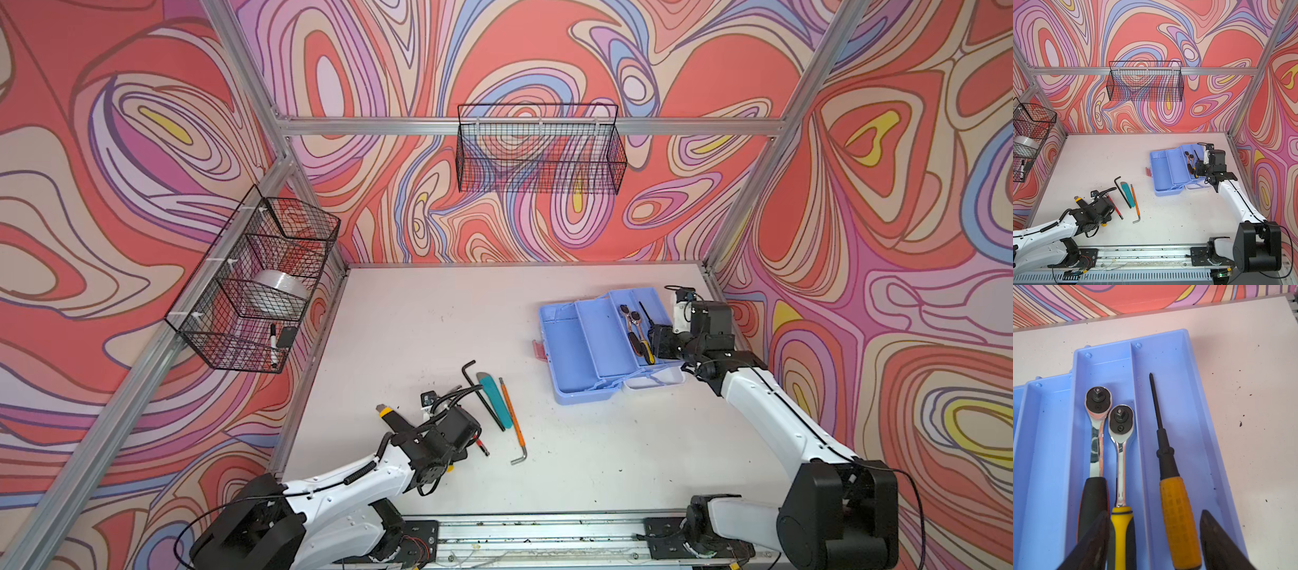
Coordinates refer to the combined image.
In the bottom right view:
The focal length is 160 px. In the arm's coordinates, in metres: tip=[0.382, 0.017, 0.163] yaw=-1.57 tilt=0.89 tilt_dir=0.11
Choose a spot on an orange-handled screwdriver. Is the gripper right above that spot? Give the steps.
Orange-handled screwdriver: pixel (1177, 521)
Where the gripper would land: (1156, 515)
Offset right in the image: about 0.016 m
Offset up in the image: about -0.002 m
Image right, in the arm's axes = (cos(yaw), sin(yaw)) = (cos(-1.57), sin(-1.57)) = (0.001, -1.000)
Image up, in the arm's axes = (-sin(yaw), cos(yaw)) = (1.000, 0.001)
Move = offset right * image right + offset up * image up = 0.016 * (0.001, -1.000) + (-0.002) * (1.000, 0.001) = (-0.002, -0.016) m
Target = tip + move = (0.382, 0.017) + (-0.002, -0.016) = (0.380, 0.001) m
Length of the move = sqrt((-0.002)^2 + (-0.016)^2) = 0.016 m
Lined up (within 0.02 m)? 0.016 < 0.02, so yes
